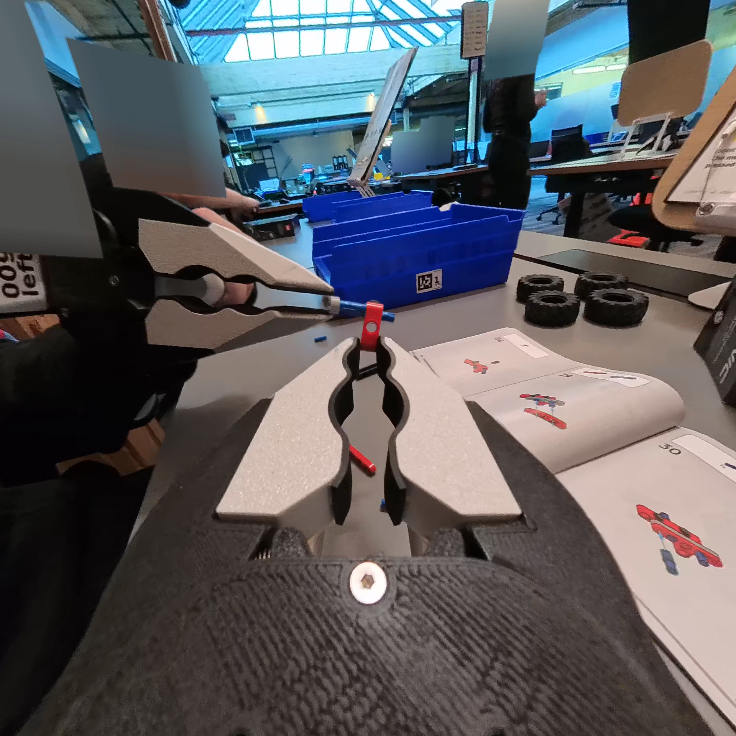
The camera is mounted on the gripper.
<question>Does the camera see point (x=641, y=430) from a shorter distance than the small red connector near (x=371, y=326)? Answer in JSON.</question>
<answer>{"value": false}</answer>
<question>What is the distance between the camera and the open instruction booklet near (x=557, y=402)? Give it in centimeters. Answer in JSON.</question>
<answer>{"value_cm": 21.5}</answer>
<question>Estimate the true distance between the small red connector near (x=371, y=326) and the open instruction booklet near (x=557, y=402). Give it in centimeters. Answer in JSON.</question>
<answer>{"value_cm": 15.3}</answer>
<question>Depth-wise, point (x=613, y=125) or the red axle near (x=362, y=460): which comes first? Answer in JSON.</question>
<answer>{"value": "red axle near (x=362, y=460)"}</answer>
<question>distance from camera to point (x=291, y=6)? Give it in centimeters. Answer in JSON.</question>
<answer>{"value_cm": 472.4}</answer>
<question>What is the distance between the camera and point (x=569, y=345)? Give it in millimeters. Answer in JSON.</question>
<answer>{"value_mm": 320}</answer>
